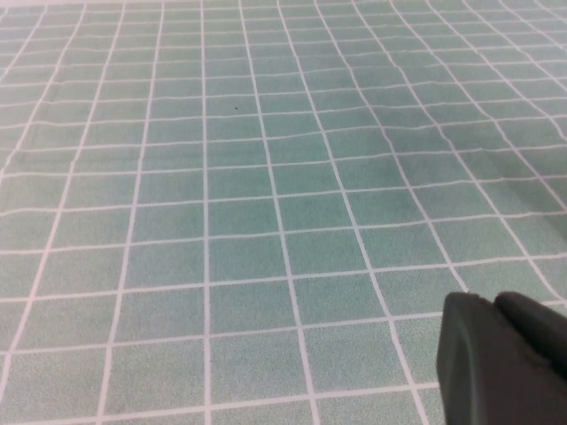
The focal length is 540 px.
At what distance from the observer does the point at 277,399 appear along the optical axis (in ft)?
0.80

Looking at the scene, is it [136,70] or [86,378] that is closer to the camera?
[86,378]

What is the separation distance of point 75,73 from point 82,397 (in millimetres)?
362

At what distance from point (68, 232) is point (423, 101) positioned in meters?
0.31

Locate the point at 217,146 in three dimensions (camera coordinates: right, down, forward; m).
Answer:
(-0.049, -0.060, 0.415)

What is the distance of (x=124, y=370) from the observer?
25.6 centimetres

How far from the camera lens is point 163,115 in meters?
0.45

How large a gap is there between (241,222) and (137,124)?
15.6 centimetres

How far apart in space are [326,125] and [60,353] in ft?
0.89

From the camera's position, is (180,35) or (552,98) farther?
(180,35)

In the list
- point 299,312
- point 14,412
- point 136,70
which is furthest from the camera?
point 136,70

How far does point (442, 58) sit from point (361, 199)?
0.859 ft

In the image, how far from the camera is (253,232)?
0.34 metres

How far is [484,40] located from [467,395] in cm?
59.2

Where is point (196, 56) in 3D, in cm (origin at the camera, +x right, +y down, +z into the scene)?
(-8.6, -17.2, 54.9)

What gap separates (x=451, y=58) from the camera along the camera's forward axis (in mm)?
547

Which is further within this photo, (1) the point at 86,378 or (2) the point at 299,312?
(2) the point at 299,312

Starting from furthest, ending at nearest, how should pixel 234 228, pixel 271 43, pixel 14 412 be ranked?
pixel 271 43
pixel 234 228
pixel 14 412

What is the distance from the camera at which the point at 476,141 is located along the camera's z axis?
423 millimetres

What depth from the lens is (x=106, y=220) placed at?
34.3 cm

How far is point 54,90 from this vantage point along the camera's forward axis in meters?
0.48

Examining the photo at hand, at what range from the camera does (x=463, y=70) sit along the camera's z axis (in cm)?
52.6

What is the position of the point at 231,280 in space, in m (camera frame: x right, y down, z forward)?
(-0.028, 0.031, 0.303)
